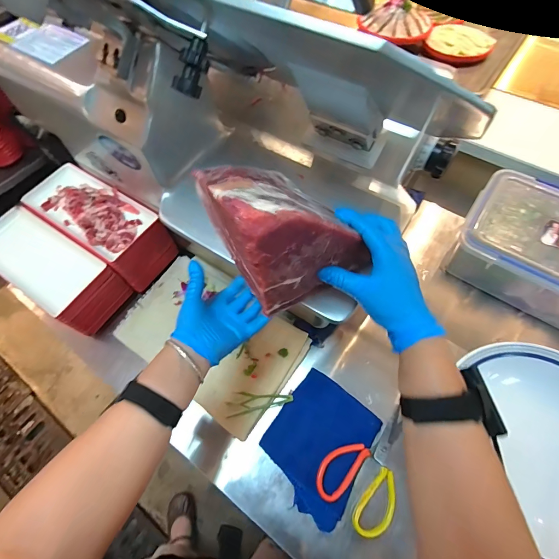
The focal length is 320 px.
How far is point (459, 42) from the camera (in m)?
0.818
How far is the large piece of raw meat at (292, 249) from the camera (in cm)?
36.1
